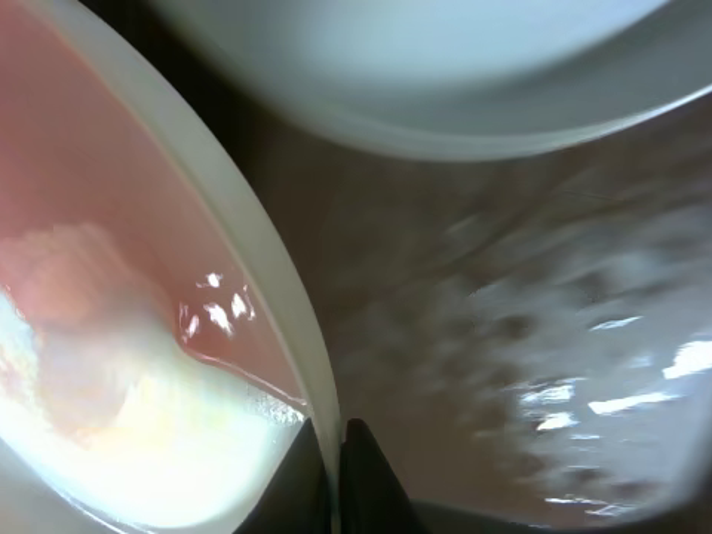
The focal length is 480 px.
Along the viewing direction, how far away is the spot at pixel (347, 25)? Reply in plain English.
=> The spot at pixel (347, 25) appears at a camera distance of 5.1 inches.
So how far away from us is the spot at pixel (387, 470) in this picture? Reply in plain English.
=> From the viewpoint of this photo, the spot at pixel (387, 470) is 2.8 inches away.
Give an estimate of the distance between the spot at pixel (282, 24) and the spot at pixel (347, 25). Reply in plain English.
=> The spot at pixel (347, 25) lies at a distance from the spot at pixel (282, 24) of about 0.7 inches.
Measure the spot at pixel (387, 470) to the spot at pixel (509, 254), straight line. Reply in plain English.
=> The spot at pixel (387, 470) and the spot at pixel (509, 254) are 3.7 inches apart.
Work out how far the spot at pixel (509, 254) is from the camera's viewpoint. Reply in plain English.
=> The z-distance from the camera to the spot at pixel (509, 254) is 5.8 inches.
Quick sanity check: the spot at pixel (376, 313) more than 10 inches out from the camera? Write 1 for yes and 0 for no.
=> 0
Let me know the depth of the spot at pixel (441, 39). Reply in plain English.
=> As far as I can tell, the spot at pixel (441, 39) is 5.0 inches from the camera.
